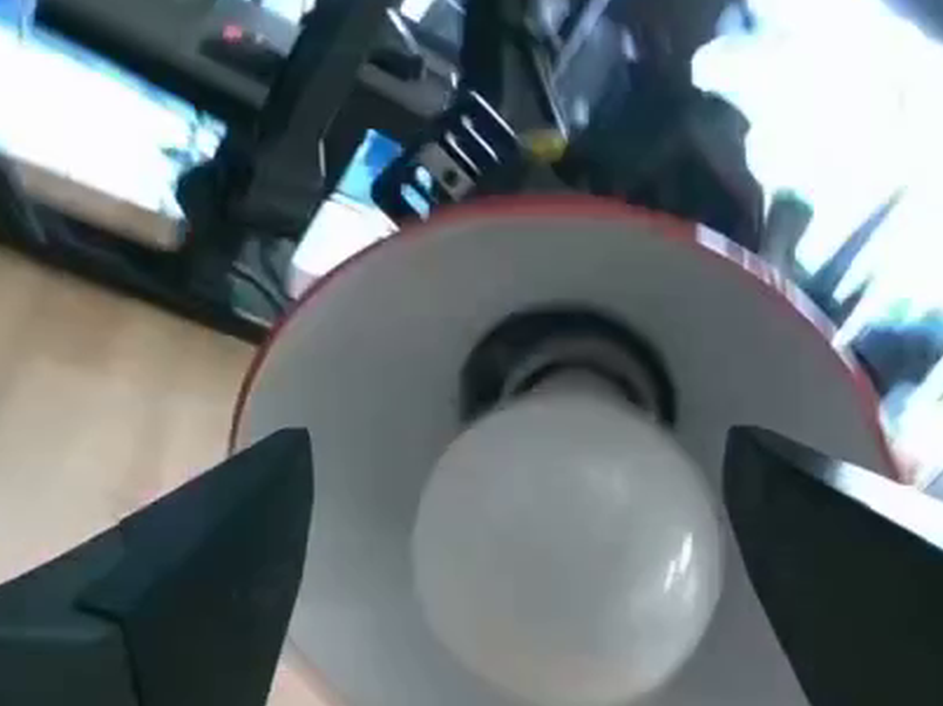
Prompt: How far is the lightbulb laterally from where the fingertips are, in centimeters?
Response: Right: 1.0 cm

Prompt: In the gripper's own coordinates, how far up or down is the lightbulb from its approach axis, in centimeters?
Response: Down: 2.3 cm

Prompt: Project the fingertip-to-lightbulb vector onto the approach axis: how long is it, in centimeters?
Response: Around 1.4 cm

